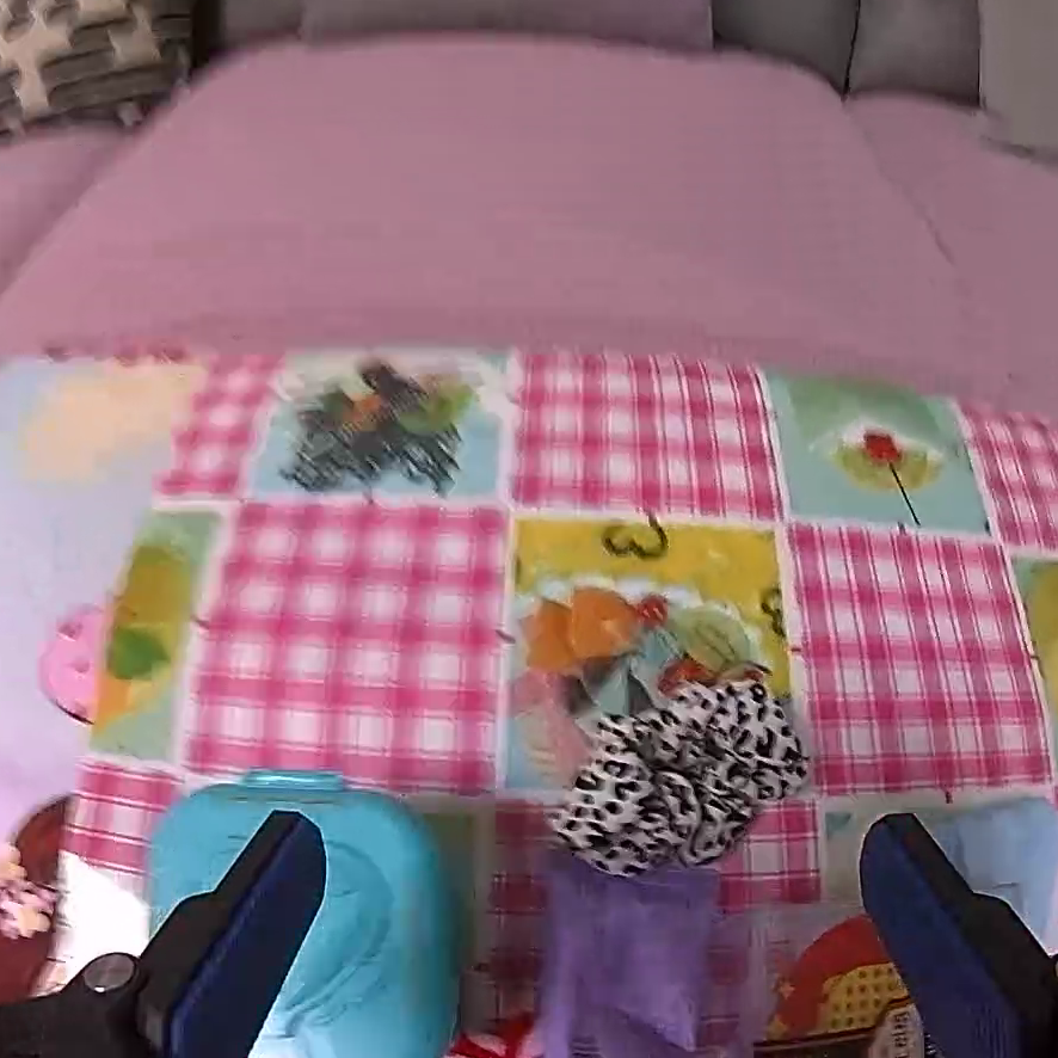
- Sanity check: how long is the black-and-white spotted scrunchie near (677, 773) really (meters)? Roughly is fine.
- It's about 0.09 m long.
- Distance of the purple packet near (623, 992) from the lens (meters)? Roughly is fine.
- 0.22 m from the camera.
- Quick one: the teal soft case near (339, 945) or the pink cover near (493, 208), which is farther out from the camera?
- the pink cover
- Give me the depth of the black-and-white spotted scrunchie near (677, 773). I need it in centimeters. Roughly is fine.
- The camera is 24 cm from the black-and-white spotted scrunchie near (677, 773).
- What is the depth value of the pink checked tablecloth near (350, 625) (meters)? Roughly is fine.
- Roughly 0.28 m from the viewpoint.
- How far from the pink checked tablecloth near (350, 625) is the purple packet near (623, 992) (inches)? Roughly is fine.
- Just about 7 in.
